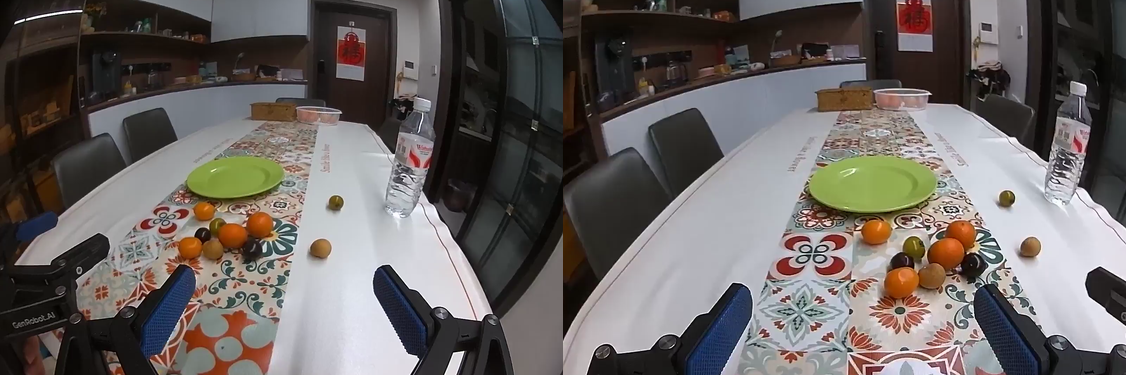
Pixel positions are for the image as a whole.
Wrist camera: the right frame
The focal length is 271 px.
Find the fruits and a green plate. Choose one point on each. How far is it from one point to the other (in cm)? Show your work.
Fruits: pixel (914, 247), depth ≈ 29.8 cm
Green plate: pixel (872, 183), depth ≈ 48.3 cm
Gap across the image ≈ 9.8 cm
Depth gap = 48.3 - 29.8 = 18.5 cm
Distance = sqrt(gap across the image^2 + depth gap^2) = sqrt(9.8^2 + 18.5^2) = 20.9 cm
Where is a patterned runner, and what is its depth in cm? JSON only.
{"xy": [822, 306], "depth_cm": 25.8}
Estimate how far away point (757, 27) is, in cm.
189.9
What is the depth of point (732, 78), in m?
1.509
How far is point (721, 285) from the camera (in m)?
0.279
